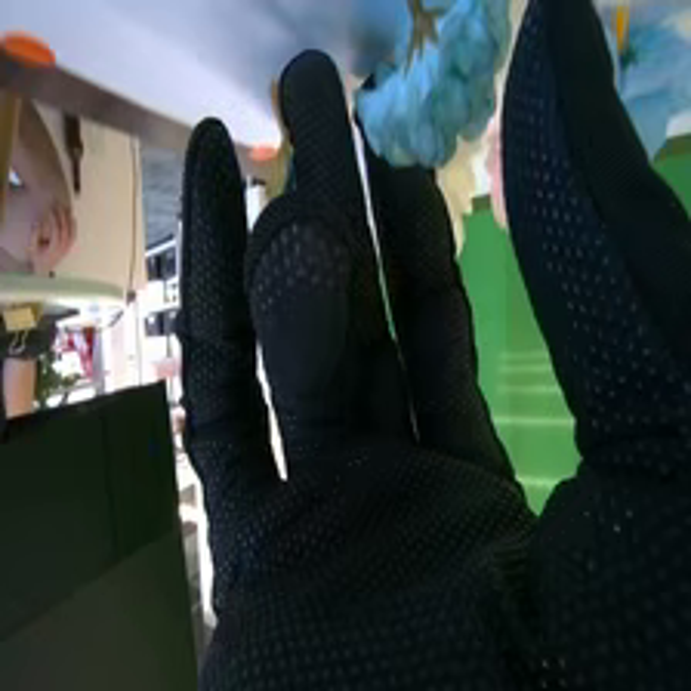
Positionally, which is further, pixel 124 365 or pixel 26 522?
pixel 124 365

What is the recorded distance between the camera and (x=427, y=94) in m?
0.099

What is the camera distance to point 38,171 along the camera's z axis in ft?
4.100

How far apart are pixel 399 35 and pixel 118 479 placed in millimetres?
621

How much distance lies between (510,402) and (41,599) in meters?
0.804

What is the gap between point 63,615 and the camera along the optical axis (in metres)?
0.491

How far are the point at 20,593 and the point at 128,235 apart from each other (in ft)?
5.834

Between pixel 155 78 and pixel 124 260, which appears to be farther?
pixel 124 260

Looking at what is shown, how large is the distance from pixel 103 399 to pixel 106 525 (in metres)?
0.112

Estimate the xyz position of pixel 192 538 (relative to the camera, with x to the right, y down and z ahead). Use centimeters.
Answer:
(-213.1, 150.5, 473.2)

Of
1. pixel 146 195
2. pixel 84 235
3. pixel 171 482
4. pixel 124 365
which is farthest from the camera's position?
pixel 124 365

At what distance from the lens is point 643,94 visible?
124 millimetres

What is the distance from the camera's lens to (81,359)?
181.0cm

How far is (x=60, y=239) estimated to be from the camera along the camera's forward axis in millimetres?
1389

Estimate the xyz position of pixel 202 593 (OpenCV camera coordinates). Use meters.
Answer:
(-1.751, 1.687, 4.129)

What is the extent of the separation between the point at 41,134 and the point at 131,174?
0.757 m

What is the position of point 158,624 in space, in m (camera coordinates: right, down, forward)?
(-0.328, 0.274, 0.597)

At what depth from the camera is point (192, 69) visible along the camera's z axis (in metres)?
0.128

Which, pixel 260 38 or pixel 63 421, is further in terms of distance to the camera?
pixel 63 421

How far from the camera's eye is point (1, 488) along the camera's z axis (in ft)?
1.481

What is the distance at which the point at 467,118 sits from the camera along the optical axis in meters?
0.097

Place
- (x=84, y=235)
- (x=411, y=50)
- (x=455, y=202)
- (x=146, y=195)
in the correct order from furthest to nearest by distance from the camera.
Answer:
(x=146, y=195)
(x=84, y=235)
(x=455, y=202)
(x=411, y=50)

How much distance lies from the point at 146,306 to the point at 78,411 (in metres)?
5.084
